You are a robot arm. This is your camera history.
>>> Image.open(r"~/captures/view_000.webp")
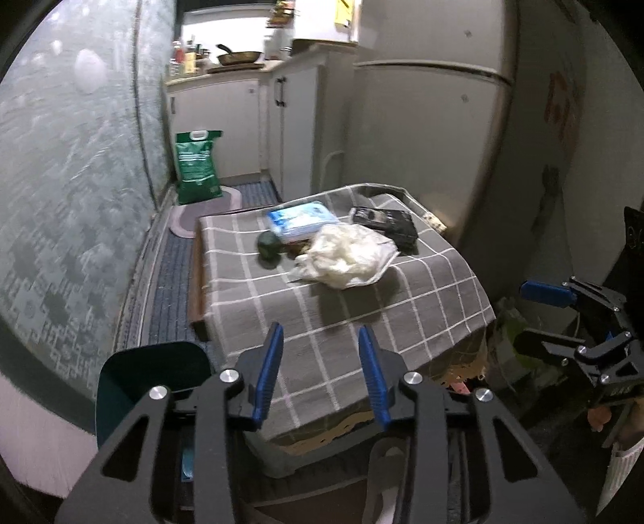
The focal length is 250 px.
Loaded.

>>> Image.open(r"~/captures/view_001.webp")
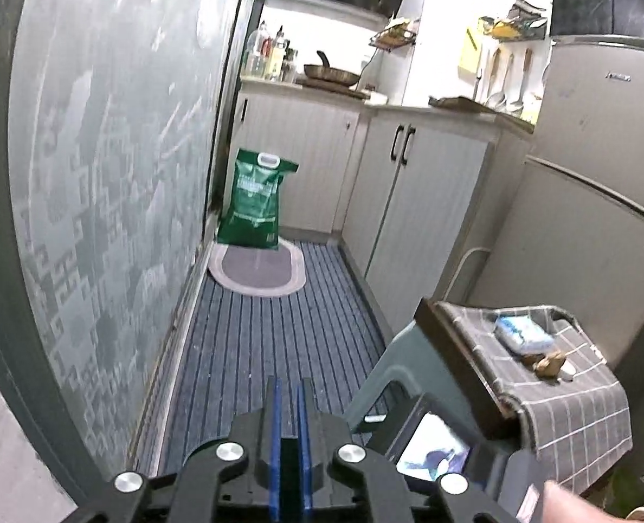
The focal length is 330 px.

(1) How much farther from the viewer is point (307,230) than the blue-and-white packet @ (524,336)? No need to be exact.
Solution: 1305 mm.
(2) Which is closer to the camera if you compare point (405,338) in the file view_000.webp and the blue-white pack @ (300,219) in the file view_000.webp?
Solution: Point (405,338) in the file view_000.webp.
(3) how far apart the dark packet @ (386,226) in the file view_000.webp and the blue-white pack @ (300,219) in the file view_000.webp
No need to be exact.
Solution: 96 mm.
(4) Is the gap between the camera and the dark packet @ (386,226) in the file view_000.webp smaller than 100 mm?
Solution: Nope.
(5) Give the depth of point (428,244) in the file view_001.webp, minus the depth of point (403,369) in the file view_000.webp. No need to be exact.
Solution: 776 mm.
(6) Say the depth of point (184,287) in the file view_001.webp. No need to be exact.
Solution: 817 mm.
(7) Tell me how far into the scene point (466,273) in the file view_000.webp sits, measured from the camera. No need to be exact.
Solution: 244 mm.
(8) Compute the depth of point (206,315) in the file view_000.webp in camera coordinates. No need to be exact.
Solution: 172 mm.
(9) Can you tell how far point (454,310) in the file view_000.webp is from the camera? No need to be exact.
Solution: 225 mm.
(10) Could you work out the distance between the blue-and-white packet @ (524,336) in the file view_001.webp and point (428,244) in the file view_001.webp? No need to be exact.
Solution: 555 mm.
